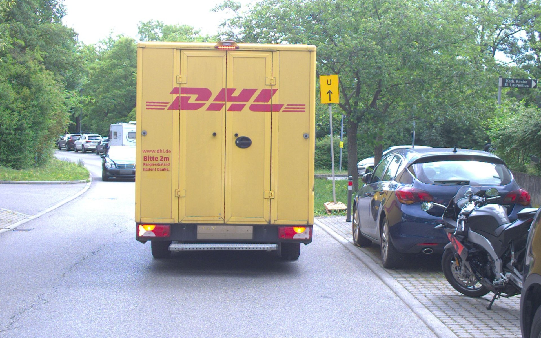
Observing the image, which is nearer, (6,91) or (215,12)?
(215,12)

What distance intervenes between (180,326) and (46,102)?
96.9 ft

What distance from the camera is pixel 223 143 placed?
10.9 meters

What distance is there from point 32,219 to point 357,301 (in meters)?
11.0

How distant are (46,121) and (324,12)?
16564 mm

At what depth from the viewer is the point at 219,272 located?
37.5ft

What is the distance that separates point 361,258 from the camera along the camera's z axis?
13.3m

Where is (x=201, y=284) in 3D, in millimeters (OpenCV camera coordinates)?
(-742, 1298, 10581)

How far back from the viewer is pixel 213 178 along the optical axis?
11.0 meters

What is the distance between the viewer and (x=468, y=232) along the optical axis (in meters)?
9.05

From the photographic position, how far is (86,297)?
31.9 ft

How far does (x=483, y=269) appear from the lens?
898cm

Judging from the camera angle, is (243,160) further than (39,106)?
No

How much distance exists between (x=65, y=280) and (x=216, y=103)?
258cm

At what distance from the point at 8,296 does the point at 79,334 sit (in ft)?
6.67

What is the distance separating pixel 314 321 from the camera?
8425 millimetres

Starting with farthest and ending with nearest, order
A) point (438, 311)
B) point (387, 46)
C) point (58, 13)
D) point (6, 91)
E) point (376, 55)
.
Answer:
point (58, 13)
point (6, 91)
point (387, 46)
point (376, 55)
point (438, 311)

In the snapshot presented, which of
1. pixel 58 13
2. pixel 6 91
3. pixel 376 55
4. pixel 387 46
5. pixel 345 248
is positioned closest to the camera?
pixel 345 248

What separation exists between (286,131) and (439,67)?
13553mm

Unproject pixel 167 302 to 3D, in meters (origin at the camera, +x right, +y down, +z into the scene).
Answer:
(-0.99, 1.33, 9.43)

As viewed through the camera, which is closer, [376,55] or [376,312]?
[376,312]

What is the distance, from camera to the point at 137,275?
11226 mm

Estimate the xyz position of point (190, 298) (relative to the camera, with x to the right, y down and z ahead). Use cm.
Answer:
(-78, 132, 961)
